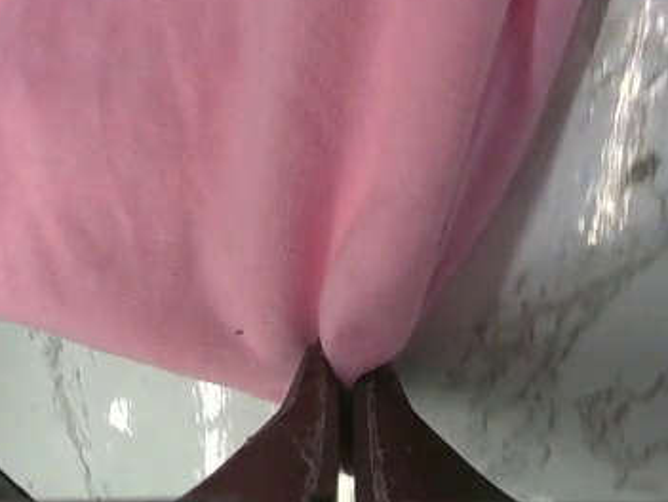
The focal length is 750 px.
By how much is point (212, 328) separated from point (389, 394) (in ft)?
0.178

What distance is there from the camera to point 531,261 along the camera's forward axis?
0.405 feet

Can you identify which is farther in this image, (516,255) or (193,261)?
(193,261)

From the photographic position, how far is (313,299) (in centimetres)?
14.3

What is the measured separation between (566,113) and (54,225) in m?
0.113

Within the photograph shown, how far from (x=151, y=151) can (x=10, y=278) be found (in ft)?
0.166

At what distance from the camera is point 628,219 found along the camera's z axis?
11.1cm

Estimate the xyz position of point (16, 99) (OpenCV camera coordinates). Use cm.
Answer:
(-7.1, -3.4, 16.8)

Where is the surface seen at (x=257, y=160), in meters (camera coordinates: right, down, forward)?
(-0.014, -0.017, 0.139)

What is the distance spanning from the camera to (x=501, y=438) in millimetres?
136

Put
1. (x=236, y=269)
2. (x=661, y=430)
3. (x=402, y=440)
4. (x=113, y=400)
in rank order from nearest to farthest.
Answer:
1. (x=402, y=440)
2. (x=661, y=430)
3. (x=236, y=269)
4. (x=113, y=400)

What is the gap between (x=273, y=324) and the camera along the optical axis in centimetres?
14.7

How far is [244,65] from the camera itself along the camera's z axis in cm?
14.1

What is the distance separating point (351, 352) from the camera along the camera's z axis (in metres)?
0.132

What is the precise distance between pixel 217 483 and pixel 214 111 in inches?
3.33

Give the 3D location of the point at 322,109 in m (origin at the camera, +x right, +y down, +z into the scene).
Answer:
(-0.002, -0.024, 0.129)

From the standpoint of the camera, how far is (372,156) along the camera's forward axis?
0.125 metres

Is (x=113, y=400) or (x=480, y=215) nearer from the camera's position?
(x=480, y=215)

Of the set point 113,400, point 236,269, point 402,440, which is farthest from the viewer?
point 113,400

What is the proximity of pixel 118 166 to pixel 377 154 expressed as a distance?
0.210ft

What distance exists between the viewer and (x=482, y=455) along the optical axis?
0.140m

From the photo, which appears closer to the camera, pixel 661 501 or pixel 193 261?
pixel 661 501
